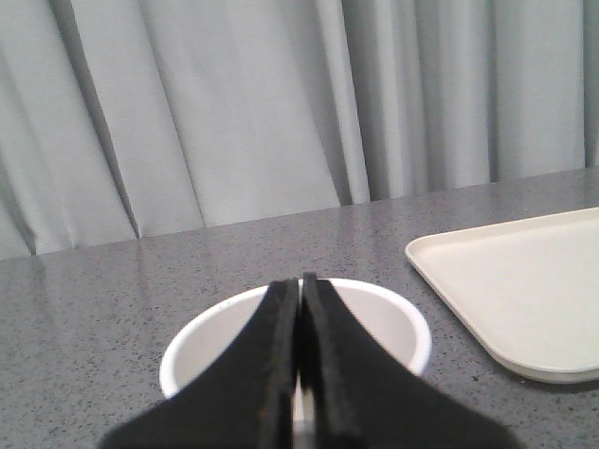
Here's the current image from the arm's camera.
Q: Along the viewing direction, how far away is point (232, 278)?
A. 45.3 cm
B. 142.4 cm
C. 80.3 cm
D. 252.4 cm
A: A
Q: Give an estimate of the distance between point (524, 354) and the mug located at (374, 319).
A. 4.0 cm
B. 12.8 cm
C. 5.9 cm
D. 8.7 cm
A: B
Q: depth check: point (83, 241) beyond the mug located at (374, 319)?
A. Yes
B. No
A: A
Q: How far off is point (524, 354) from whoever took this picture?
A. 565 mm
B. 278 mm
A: B
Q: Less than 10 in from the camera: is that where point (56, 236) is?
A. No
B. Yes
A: A
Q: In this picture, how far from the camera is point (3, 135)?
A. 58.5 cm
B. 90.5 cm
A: A
